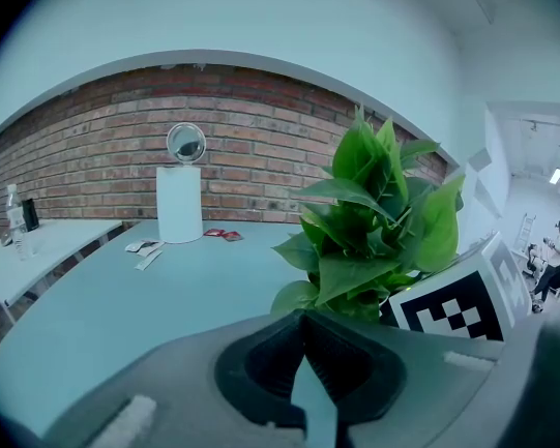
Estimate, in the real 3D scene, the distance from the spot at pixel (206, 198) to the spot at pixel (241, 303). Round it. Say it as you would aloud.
fifty-two centimetres

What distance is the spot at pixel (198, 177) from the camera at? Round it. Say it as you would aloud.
forty-three centimetres

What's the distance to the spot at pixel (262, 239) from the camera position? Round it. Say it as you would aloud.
fifty-one centimetres

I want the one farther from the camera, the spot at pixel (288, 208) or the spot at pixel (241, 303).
the spot at pixel (288, 208)

